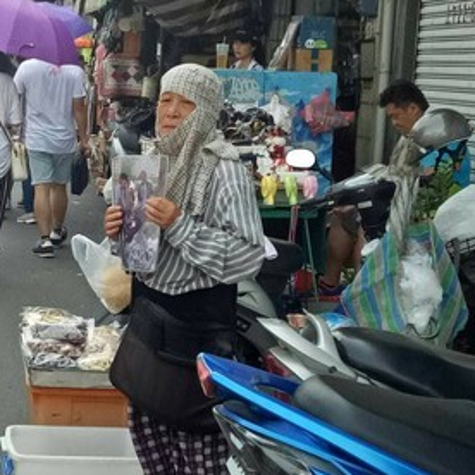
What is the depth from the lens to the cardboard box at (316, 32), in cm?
936.7
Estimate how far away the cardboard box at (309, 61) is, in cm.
917.2
